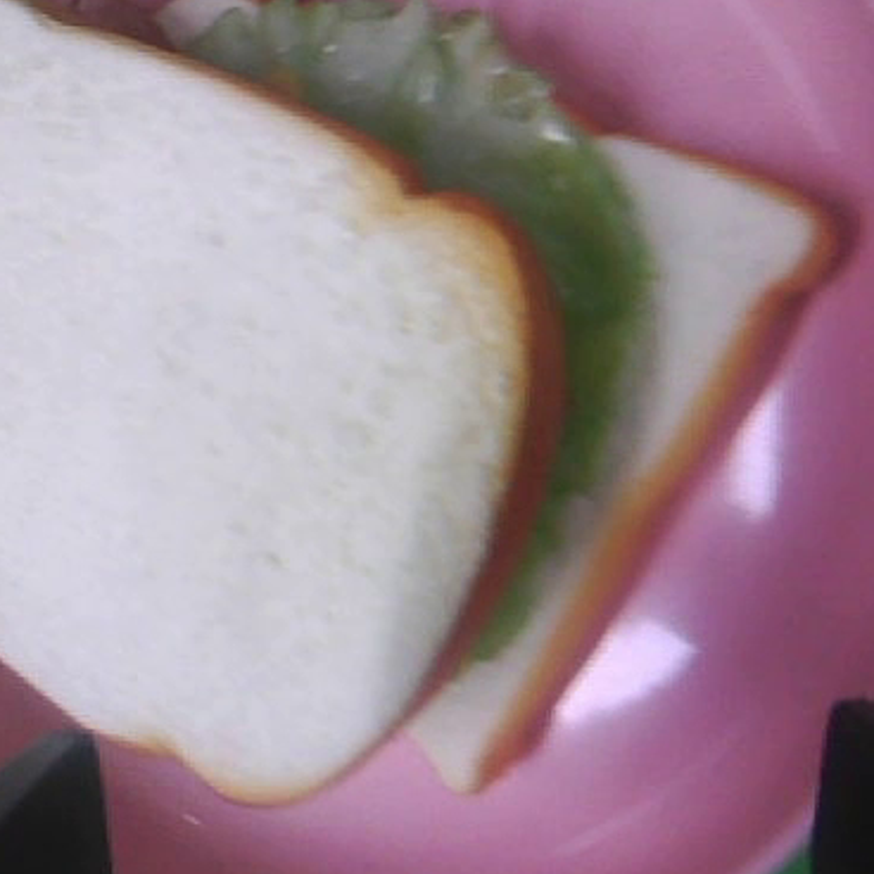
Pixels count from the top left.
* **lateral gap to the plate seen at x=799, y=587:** right 6 cm
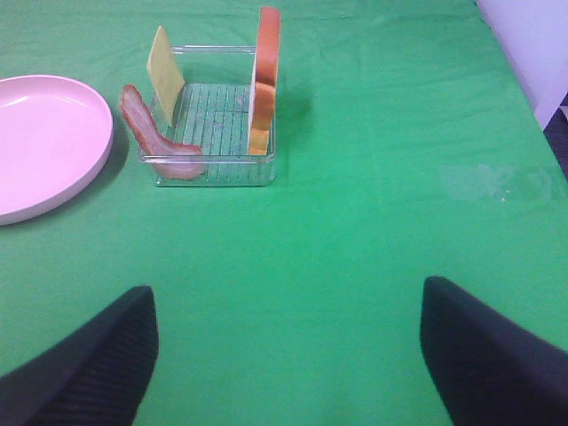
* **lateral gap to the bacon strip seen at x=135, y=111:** left 13 cm
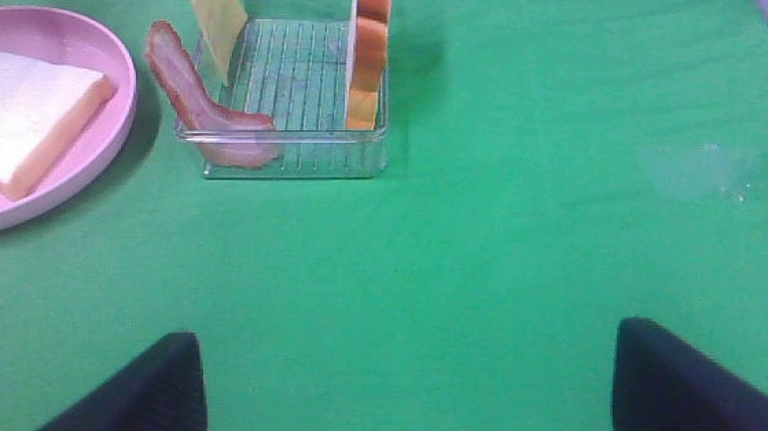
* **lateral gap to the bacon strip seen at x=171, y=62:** left 13 cm
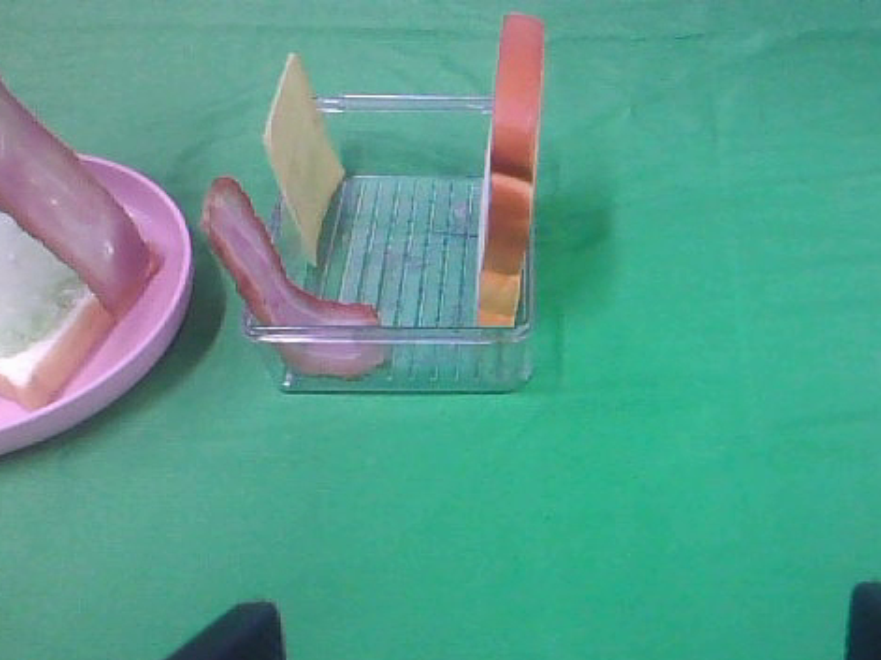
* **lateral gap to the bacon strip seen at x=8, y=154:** left 23 cm
